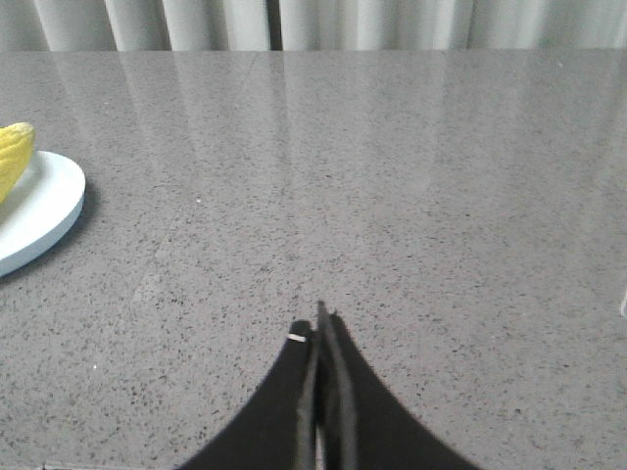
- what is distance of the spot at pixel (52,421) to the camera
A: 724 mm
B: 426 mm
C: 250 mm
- C
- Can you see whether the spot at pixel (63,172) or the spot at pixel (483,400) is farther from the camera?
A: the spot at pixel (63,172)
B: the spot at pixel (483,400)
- A
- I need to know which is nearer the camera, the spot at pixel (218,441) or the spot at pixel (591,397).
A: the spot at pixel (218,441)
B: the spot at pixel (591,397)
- A
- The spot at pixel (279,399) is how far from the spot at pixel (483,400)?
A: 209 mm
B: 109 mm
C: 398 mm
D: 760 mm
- A
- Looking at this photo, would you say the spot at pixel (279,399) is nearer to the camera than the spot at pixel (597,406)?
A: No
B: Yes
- B
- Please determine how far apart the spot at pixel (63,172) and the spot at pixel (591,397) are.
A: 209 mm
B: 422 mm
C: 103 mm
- B
